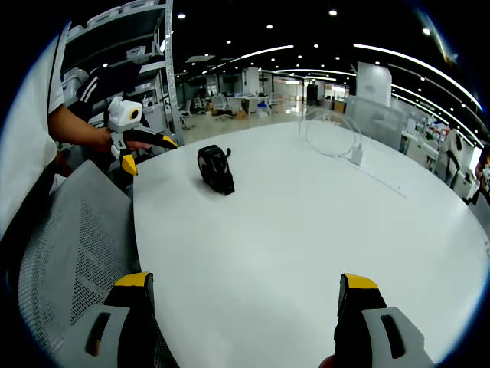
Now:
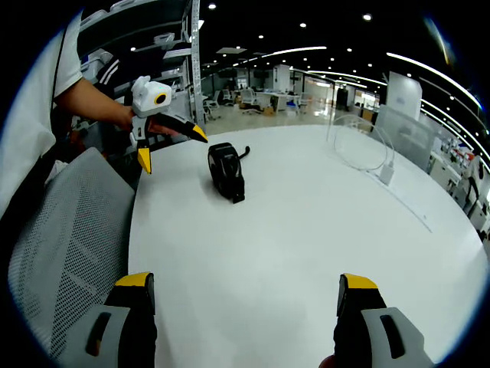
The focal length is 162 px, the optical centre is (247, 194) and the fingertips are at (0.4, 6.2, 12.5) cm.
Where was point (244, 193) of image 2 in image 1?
[233, 185]
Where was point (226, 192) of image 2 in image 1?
[217, 186]
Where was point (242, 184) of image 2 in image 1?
[231, 178]
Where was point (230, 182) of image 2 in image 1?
[221, 178]
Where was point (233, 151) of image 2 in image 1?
[221, 151]
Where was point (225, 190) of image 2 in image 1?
[217, 185]
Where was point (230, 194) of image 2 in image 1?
[221, 188]
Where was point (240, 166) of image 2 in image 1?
[227, 164]
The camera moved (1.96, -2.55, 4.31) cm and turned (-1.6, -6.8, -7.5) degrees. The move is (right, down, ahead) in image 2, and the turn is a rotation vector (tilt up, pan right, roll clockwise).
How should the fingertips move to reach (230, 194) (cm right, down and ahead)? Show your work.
In image 1: (221, 188)
Lens distortion: small
Corrected for the turn = (221, 188) rotated by (1.6, 6.8, 7.5) degrees = (242, 182)
Shift in x = 242 - 230 = 12 px
Pixels from centre = 242 - 247 = -5 px
Depth = (focal length * move right - pixels from centre * move ahead) / shift = (162 * 1.96 - (-5) * 4.31) / 12 = (317.52 - (-21.55)) / 12 = 339.07 / 12 = 28.3 cm
Right of the camera: about -3.1 cm
Down from the camera: about -0.1 cm
Offset = (right, down, depth) - fingertips = (-3.1, -0.1, 28.3) - (0.4, 6.2, 12.5) = (-3.5, -6.3, 15.8) cm
If I closed now, would that point be between the fingertips? no
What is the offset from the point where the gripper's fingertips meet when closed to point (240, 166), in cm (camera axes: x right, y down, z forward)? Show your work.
In image 1: (227, 164)
Lens distortion: small
Corrected for the turn = (227, 164) rotated by (1.6, 6.8, 7.5) degrees = (251, 158)
Shift in x = 251 - 240 = 11 px
Pixels from centre = 251 - 247 = 4 px
Depth = (focal length * move right - pixels from centre * move ahead) / shift = (162 * 1.96 - 4 * 4.31) / 11 = (317.52 - 17.24) / 11 = 300.28 / 11 = 27.3 cm
Right of the camera = (x - centre x) * depth / focal length = (240 - 247) * 27.3 / 162 = -1.2 cm
Down from the camera = (y - centre y) * depth / focal length = (166 - 194) * 27.3 / 162 = -4.7 cm
Offset = (right, down, depth) - fingertips = (-1.2, -4.7, 27.3) - (0.4, 6.2, 12.5) = (-1.6, -10.9, 14.8) cm
If I closed now, would that point be between the fingertips? no
